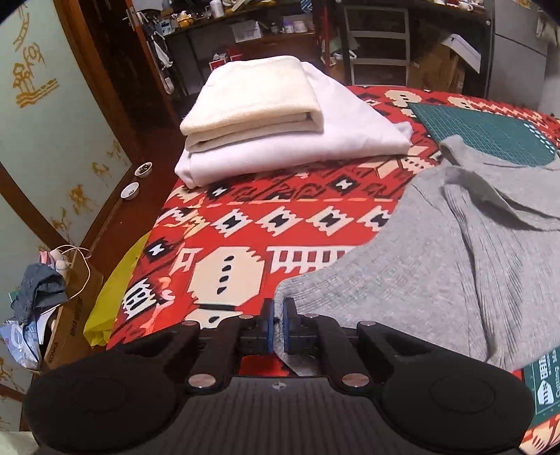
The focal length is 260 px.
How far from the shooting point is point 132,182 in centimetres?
130.2

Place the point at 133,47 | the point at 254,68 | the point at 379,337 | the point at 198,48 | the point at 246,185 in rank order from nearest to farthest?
the point at 379,337 → the point at 246,185 → the point at 254,68 → the point at 133,47 → the point at 198,48

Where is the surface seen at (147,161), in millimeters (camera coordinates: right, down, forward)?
(-835, -510, 1428)

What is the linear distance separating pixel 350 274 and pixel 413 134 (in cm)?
23.7

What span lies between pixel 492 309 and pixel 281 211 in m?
0.190

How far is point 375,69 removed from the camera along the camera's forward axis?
57.02 inches

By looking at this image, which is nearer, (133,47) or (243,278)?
(243,278)

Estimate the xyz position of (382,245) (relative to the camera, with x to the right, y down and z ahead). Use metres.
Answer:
(0.077, 0.002, 0.188)

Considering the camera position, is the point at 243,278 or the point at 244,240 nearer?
the point at 243,278

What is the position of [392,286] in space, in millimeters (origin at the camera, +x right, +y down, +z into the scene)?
(75, 29, 161)

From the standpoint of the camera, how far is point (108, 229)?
1.115m

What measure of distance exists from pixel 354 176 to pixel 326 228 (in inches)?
2.92

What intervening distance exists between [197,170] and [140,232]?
0.962 meters

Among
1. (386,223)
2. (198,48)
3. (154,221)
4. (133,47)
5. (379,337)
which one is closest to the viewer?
(379,337)

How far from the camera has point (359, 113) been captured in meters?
0.275

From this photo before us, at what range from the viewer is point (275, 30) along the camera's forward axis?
1.266 m

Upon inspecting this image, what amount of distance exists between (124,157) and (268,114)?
1439mm

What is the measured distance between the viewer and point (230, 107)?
9.37 inches

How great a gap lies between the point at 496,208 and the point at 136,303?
1.082 ft

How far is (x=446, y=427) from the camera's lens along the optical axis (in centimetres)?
3.7

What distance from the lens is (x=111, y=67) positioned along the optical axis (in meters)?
1.530

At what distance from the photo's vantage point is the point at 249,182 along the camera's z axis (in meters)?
0.268

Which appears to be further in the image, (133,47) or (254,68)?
(133,47)
